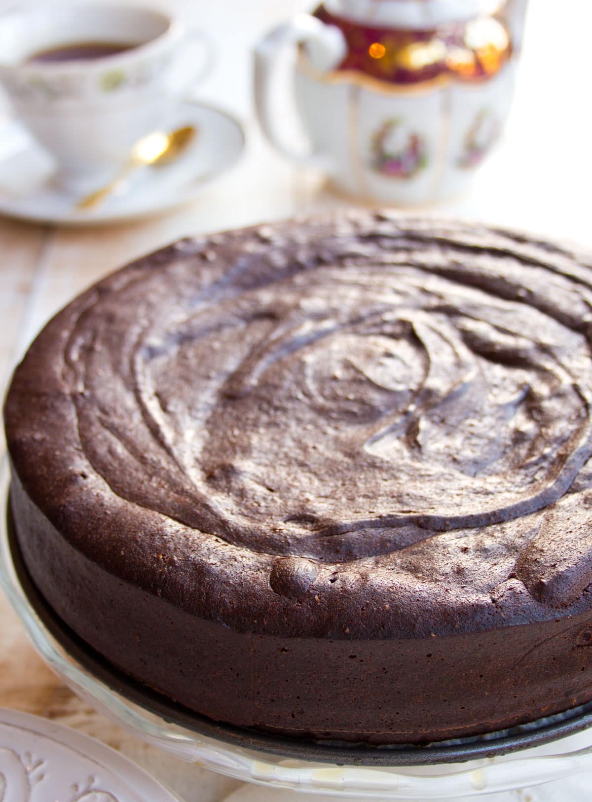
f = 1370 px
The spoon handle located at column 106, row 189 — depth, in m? 0.806 m.
